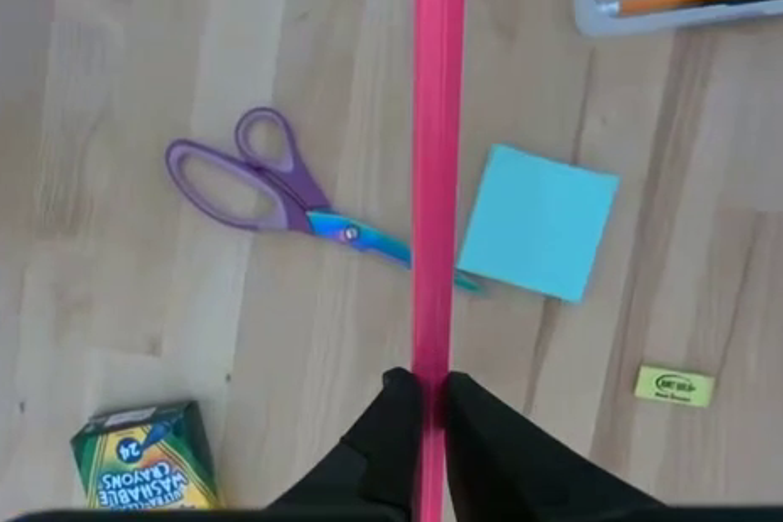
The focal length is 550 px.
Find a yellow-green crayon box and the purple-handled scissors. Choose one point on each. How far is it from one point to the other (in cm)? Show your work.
Yellow-green crayon box: pixel (140, 451), depth: about 32.3 cm
Purple-handled scissors: pixel (302, 213), depth: about 33.0 cm
Gap in the image plane: about 17.1 cm
Depth gap = 33.0 - 32.3 = 0.7 cm
Distance = sqrt(gap in the image plane^2 + depth gap^2) = sqrt(17.1^2 + 0.7^2) = 17.1 cm
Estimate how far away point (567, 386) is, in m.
0.344
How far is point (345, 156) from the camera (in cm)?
33.5
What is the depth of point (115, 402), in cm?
35.1
